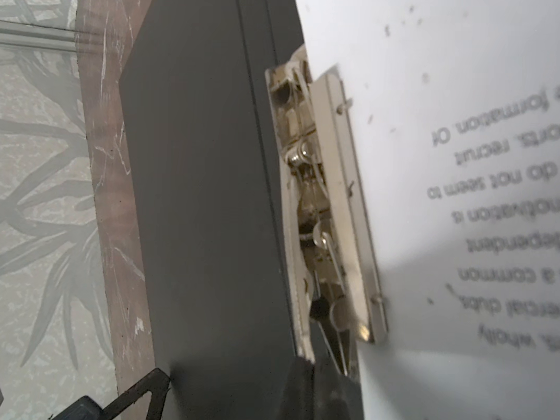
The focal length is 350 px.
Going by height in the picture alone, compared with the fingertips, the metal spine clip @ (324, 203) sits higher.
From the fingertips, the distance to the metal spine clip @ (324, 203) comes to 4.3 centimetres.
